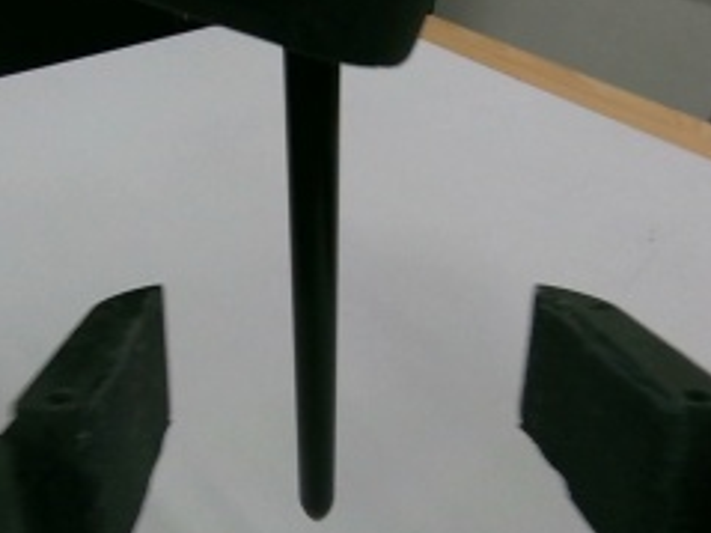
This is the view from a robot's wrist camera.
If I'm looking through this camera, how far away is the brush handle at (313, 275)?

About 80 mm.

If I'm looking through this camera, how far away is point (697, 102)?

About 1406 mm.

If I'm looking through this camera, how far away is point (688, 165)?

About 381 mm.

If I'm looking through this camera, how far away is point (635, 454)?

About 77 mm.

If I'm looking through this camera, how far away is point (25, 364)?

About 227 mm.

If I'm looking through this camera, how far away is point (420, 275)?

About 287 mm.

